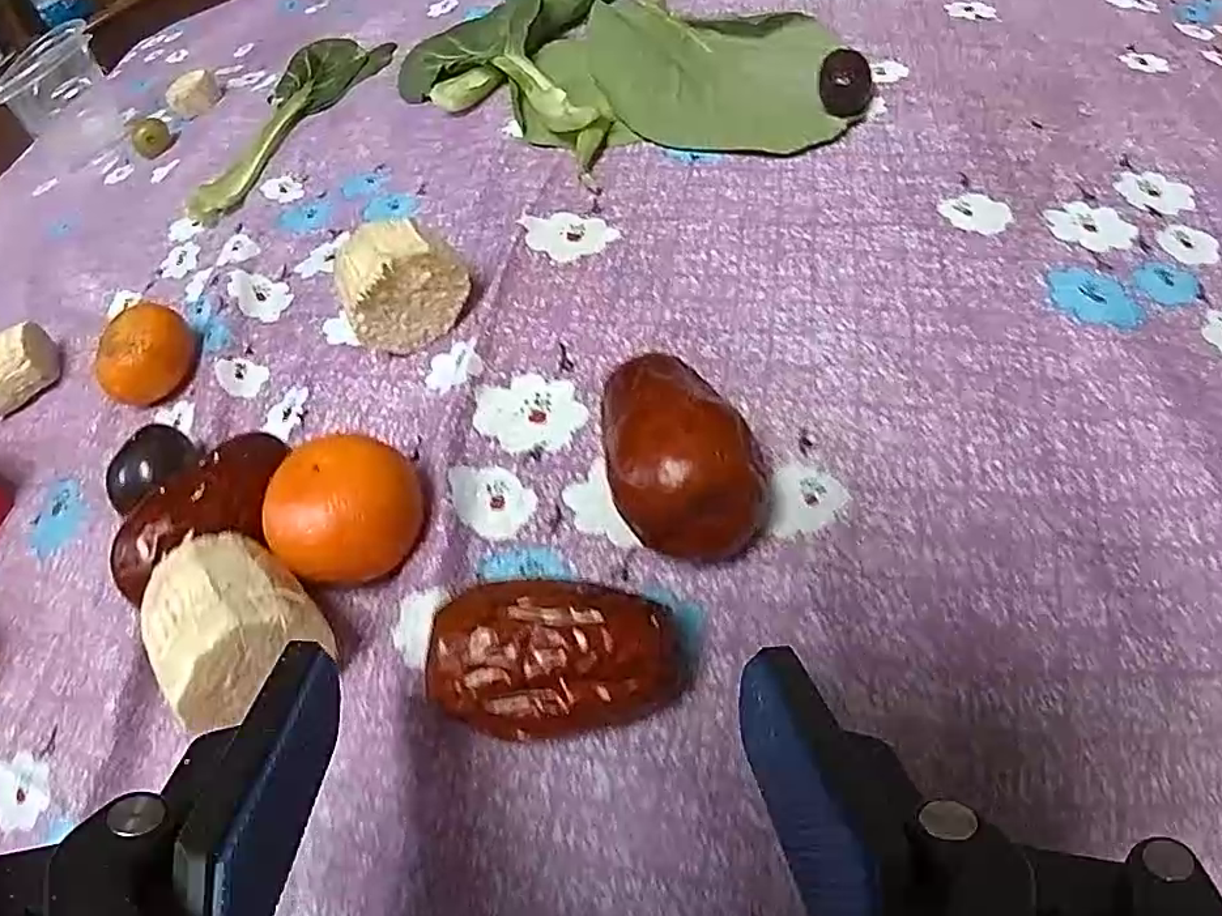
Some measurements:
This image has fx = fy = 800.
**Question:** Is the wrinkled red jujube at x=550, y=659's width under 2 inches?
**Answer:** yes

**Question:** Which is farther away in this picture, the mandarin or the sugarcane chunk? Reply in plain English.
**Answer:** Of the mandarin and the sugarcane chunk, the camera is farther from the mandarin.

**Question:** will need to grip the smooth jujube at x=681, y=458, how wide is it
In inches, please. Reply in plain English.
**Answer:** From the image, the width of the smooth jujube at x=681, y=458 is estimated at 1.1 inches.

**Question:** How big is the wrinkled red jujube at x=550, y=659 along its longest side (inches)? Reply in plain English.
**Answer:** End to end, the wrinkled red jujube at x=550, y=659 spans about 1.7 inches.

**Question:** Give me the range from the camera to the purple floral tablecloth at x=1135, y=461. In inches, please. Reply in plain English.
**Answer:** The purple floral tablecloth lies at roughly 5.2 inches from the camera.

